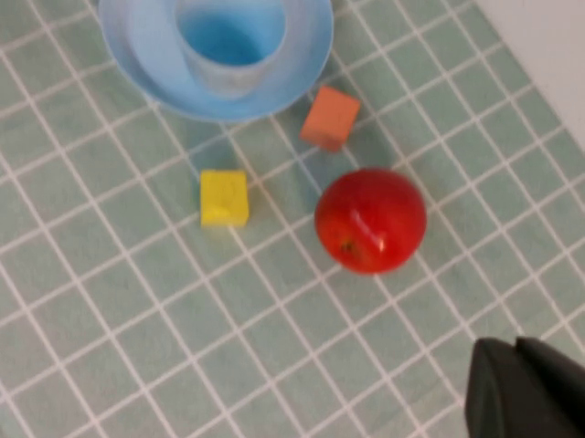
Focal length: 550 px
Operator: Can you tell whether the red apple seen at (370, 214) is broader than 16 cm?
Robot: no
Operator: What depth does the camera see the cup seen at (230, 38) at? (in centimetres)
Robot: 45.3 cm from the camera.
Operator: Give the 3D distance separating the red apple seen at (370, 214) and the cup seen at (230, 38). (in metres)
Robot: It's about 0.189 m.
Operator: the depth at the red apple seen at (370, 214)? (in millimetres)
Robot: Roughly 396 mm from the viewpoint.
